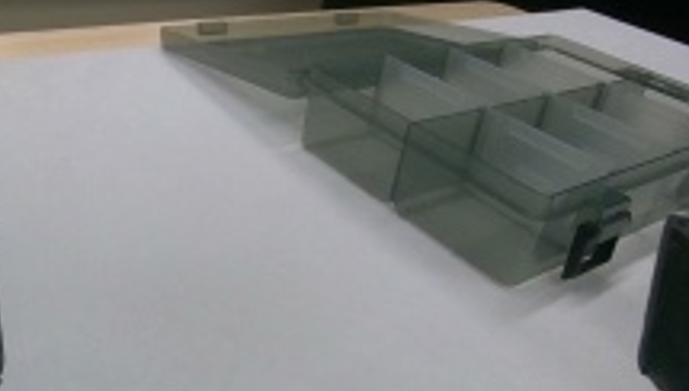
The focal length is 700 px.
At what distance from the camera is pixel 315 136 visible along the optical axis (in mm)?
328

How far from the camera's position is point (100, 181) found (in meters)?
0.28

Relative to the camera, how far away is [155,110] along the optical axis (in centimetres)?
34.1

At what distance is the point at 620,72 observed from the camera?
1.361ft

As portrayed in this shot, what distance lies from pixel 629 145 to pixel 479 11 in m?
0.44

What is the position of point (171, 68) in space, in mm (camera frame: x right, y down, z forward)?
(-100, -73, 390)

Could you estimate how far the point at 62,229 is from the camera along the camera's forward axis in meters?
0.24

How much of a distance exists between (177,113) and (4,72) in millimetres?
96

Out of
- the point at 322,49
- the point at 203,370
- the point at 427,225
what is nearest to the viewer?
the point at 203,370

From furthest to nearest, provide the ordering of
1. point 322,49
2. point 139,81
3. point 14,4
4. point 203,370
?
point 14,4
point 322,49
point 139,81
point 203,370

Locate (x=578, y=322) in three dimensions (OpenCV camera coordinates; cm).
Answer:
(8.2, 4.5, 26.0)

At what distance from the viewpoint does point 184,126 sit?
1.095 ft

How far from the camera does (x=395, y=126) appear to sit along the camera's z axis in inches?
11.24

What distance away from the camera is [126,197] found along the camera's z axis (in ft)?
0.89

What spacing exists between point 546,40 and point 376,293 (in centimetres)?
25.1

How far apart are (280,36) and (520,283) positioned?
25.4 cm

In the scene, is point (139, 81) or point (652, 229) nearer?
point (652, 229)

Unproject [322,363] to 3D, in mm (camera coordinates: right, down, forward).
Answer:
(-7, 51, 213)

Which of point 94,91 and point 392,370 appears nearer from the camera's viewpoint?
point 392,370

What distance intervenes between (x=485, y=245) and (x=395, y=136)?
0.06 metres

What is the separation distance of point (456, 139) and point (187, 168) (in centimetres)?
11.7

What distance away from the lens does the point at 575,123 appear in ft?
1.10

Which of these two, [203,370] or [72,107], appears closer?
[203,370]
